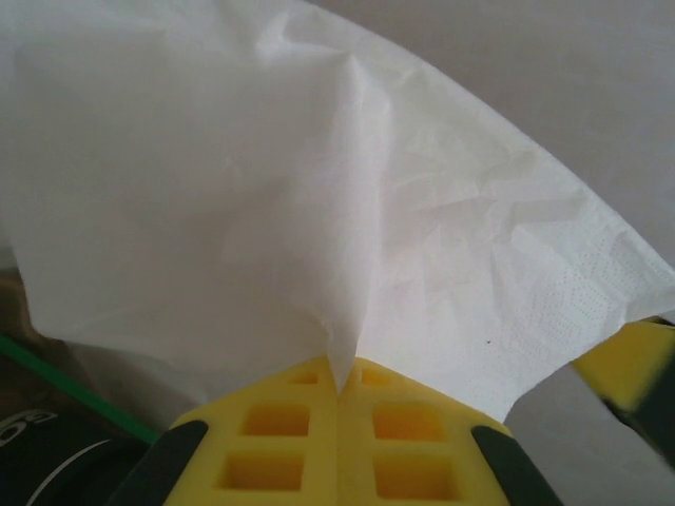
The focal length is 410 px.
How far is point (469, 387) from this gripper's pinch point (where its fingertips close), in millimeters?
62

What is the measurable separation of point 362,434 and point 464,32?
511mm

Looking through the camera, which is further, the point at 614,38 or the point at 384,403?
the point at 614,38

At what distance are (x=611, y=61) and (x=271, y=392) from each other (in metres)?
0.490

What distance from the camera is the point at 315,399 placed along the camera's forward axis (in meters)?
0.070

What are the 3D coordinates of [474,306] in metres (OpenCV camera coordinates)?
(0.044, 0.018, 0.133)

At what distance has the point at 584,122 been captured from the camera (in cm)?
43.6

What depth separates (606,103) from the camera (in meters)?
0.421

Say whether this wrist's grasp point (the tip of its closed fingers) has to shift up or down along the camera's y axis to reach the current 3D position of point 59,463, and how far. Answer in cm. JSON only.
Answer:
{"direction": "down", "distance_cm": 9.4}

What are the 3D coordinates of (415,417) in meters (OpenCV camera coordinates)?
(0.013, 0.028, 0.069)

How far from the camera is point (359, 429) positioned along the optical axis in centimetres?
6.2

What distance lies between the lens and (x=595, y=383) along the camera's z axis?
159 millimetres

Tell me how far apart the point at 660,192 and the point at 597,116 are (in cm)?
10.2

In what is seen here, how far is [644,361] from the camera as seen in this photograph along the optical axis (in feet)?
0.488

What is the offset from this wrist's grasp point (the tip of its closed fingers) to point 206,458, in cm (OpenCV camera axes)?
(-1.8, -0.2, -4.1)

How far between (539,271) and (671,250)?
0.424 meters

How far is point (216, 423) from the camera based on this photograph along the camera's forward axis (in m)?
0.063

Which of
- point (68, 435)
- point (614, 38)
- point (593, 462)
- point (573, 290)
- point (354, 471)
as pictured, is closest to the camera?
point (354, 471)

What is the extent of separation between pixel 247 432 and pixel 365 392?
0.069 feet

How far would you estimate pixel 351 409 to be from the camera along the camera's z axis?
6.7 cm

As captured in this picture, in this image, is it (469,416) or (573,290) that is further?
(573,290)

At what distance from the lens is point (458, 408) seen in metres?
0.067

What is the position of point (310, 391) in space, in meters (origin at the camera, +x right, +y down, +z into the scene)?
(-0.005, 0.025, 0.073)

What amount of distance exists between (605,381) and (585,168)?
368 millimetres

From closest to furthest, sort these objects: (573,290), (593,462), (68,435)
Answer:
(573,290) < (68,435) < (593,462)

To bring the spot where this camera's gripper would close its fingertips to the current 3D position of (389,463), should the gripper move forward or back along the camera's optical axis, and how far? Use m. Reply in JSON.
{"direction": "back", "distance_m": 0.039}

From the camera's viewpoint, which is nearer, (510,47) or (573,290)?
(573,290)
